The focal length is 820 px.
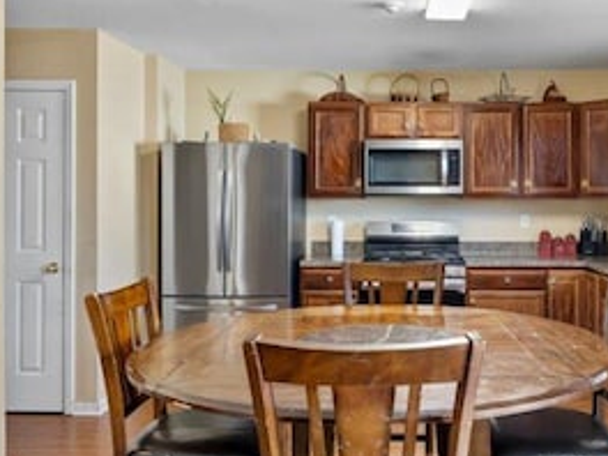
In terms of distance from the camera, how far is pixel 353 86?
5.98m

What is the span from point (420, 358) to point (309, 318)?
1447 mm

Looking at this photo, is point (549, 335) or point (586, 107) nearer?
point (549, 335)

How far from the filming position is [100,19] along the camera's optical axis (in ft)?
14.8

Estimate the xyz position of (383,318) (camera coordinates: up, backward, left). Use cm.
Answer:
(-32, -288, -29)

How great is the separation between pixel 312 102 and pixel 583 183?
2.01m

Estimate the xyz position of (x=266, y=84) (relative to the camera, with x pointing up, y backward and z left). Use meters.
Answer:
(1.06, -6.10, 0.26)

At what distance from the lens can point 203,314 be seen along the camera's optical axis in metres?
5.25

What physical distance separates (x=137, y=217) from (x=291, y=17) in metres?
1.81

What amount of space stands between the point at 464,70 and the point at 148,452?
4.25m

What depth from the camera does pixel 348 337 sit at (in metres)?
2.47

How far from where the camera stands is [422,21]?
4385mm

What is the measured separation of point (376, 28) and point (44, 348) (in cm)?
263

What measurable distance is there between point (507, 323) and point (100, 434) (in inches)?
99.1

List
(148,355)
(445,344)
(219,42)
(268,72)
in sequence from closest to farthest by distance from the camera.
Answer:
(445,344), (148,355), (219,42), (268,72)

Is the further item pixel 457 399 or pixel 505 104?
pixel 505 104

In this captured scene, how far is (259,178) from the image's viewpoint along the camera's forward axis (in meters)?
5.24

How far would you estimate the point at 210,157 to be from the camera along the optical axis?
5.22 m

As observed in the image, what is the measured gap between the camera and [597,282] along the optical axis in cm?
491

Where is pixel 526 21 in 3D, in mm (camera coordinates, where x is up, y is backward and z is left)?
(1120, -4313, -1210)

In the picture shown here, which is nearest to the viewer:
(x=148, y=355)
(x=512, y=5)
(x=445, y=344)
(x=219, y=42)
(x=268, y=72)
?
(x=445, y=344)

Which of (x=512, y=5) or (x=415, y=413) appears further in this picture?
(x=512, y=5)

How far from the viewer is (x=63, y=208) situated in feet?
15.9
